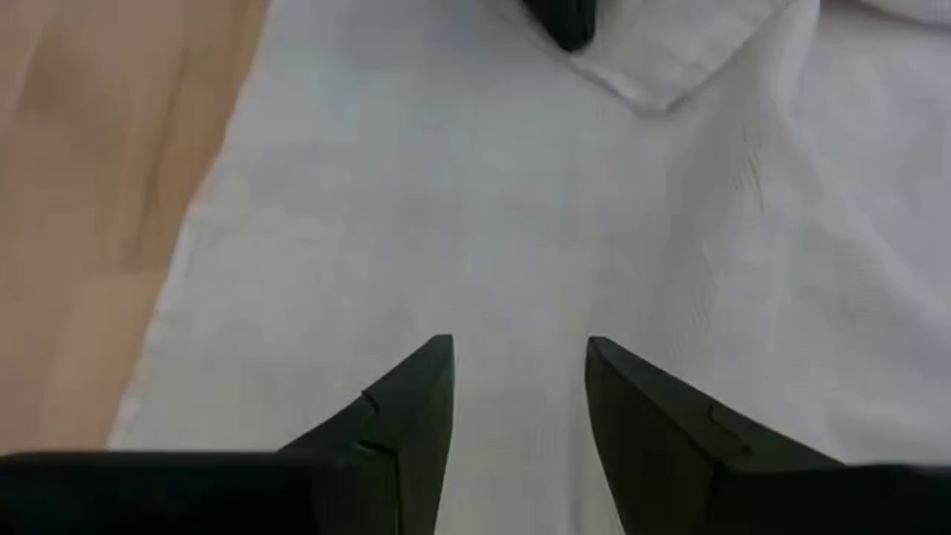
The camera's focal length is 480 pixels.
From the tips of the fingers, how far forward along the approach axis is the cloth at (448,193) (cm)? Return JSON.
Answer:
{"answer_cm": 8.8}
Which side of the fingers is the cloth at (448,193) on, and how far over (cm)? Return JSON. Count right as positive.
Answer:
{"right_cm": -2.2}
